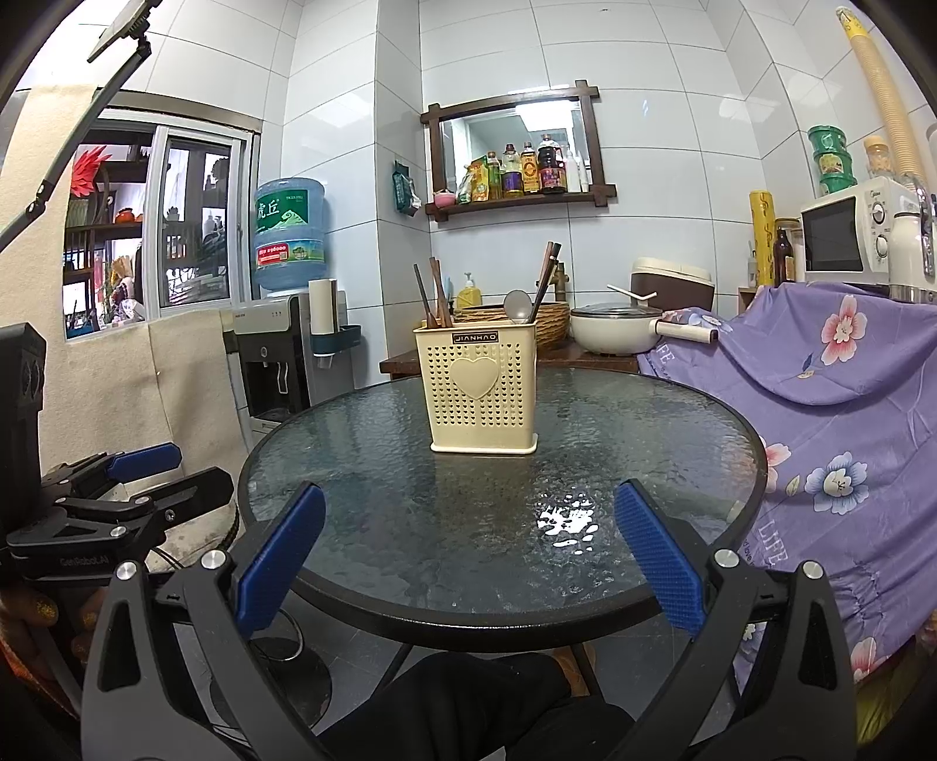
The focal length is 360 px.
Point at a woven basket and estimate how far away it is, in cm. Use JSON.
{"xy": [554, 315], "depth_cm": 105.5}
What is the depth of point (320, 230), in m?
1.096
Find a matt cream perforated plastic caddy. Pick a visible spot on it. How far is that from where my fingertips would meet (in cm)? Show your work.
Where the fingertips would meet: pixel (471, 477), depth ≈ 12.9 cm
Matt cream perforated plastic caddy: pixel (479, 379), depth ≈ 41.6 cm
Forward = object depth - fingertip depth = 41.6 - 12.9 = 28.7 cm
Right of the fingertips ≈ 1.2 cm
Down from the fingertips ≈ -3.5 cm
Total distance = √(forward² + right² + down²) = √(28.7² + 1.2² + (-3.5)²) = 28.9 cm
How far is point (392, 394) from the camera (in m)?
0.760
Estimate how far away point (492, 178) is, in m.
1.260
